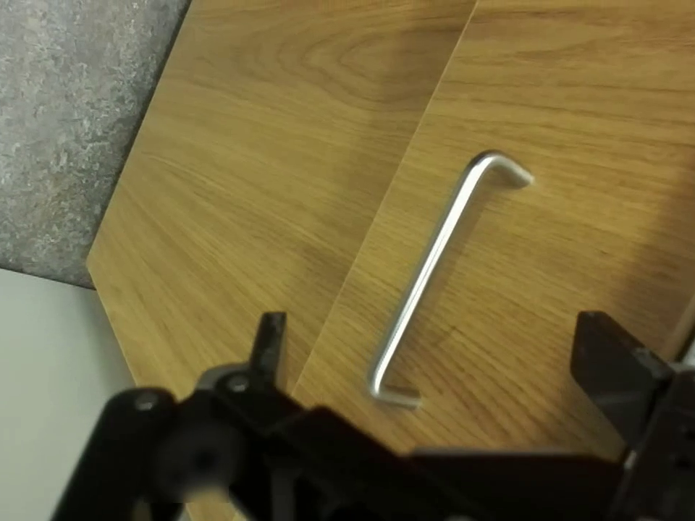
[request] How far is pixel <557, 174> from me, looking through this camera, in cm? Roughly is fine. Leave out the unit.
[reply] 21
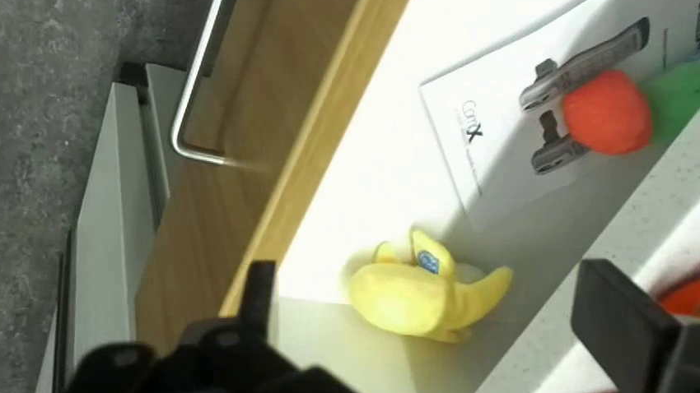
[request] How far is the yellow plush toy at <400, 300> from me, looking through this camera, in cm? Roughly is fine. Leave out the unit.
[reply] 44
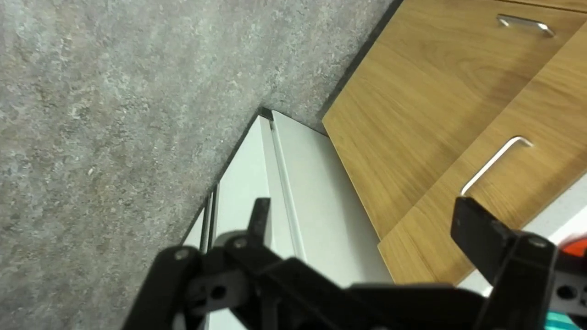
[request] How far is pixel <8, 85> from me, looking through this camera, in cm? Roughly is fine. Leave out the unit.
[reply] 106
